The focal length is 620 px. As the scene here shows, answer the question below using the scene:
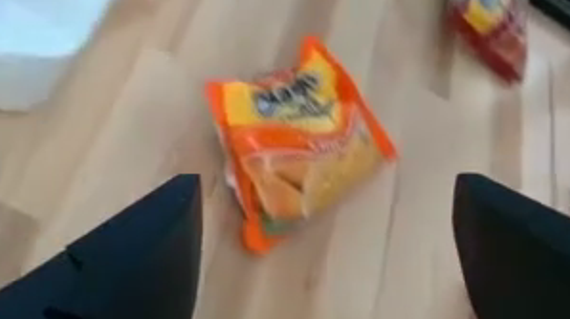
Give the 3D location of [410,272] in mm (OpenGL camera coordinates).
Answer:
(92, -82, -472)

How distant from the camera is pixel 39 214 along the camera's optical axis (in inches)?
13.82

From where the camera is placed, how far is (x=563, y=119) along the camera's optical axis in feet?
2.18

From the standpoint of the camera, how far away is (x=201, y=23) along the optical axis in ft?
1.53

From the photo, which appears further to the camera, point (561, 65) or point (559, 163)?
point (561, 65)

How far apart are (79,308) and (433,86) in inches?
21.37

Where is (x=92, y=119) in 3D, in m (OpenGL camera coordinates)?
(-0.122, 0.026, -0.390)

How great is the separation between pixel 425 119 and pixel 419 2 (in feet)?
0.47

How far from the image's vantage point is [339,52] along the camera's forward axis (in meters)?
0.53

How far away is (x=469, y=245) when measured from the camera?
0.334 ft

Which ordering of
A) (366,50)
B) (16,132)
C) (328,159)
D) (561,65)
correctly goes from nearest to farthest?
(16,132), (328,159), (366,50), (561,65)

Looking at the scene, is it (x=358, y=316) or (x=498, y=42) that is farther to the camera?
(x=498, y=42)

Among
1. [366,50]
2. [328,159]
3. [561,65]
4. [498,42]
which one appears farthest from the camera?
[561,65]

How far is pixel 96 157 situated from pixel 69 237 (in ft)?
0.17

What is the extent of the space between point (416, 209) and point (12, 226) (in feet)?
0.98

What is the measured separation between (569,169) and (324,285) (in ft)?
1.11

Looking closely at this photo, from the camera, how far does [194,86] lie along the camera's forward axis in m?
0.44

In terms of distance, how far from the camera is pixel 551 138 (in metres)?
0.64

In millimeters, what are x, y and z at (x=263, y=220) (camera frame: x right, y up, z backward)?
(-14, -38, -405)

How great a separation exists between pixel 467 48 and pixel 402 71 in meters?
0.11

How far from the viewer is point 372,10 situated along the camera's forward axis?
0.57 m

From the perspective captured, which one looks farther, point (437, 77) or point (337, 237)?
point (437, 77)

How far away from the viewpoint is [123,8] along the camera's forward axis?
1.426 feet
